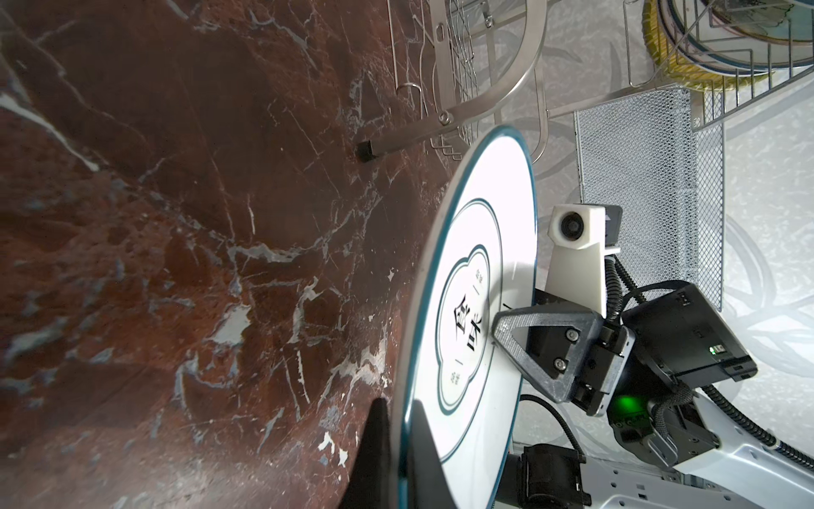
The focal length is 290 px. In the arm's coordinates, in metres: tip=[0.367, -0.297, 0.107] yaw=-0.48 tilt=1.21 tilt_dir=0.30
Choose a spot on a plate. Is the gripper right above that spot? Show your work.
Plate: pixel (459, 373)
Where the gripper would land: (225, 392)
Error right in the image ≈ 0.059 m
Error up in the image ≈ 0.006 m
Image right, in the arm's axes = (cos(yaw), sin(yaw)) = (cos(-0.48), sin(-0.48)) = (0.887, -0.462)
Image up, in the arm's axes = (-sin(yaw), cos(yaw)) = (0.462, 0.887)
Move = error right · image right + error up · image up = 0.059 · (0.887, -0.462) + 0.006 · (0.462, 0.887) = (0.055, -0.022) m
New position = tip + move = (0.367, -0.297) + (0.055, -0.022) = (0.422, -0.319) m
Distance to move = √(0.055² + (-0.022)²) = 0.059 m
Lined up (within 0.02 m)? 0.059 ≥ 0.02, so no
